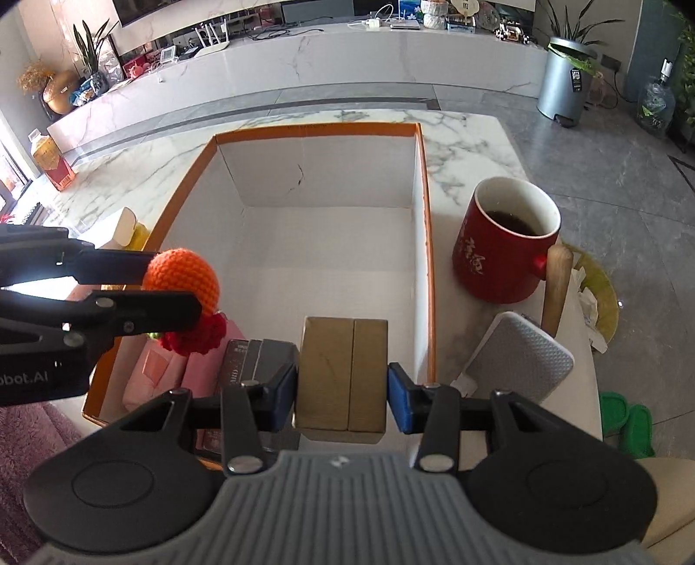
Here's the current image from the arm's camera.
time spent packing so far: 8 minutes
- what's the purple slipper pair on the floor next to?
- the slippers are green, not purple
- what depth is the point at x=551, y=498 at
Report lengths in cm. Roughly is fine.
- 4 centimeters
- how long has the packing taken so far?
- 8 minutes
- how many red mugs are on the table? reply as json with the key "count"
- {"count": 1}
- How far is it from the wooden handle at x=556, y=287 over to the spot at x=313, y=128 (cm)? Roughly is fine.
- 26 centimeters
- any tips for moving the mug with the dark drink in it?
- keep it upright and move it slowly so the drink doesn't spill.
